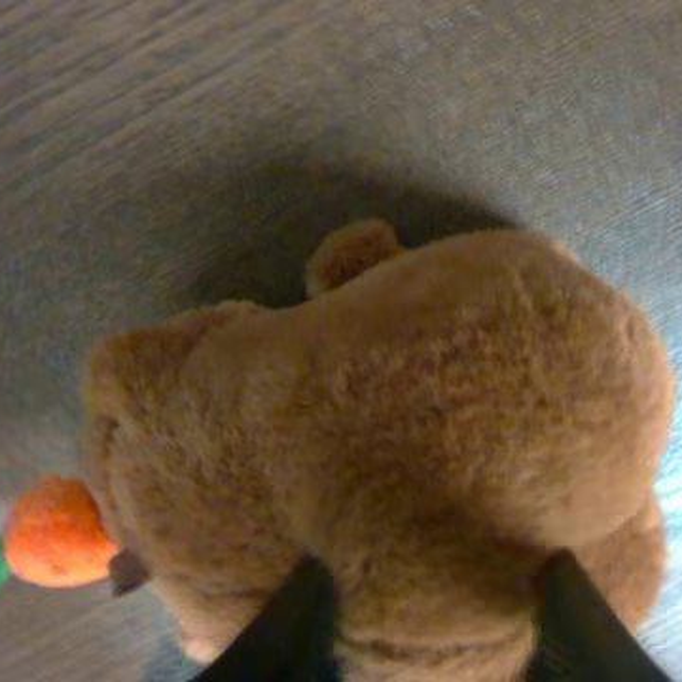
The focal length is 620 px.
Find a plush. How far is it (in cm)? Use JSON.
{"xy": [387, 436], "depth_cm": 8.3}
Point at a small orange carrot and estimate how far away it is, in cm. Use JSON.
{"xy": [55, 531], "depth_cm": 11.3}
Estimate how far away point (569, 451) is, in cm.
8.4
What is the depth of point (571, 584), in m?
0.073
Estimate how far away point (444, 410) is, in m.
0.083
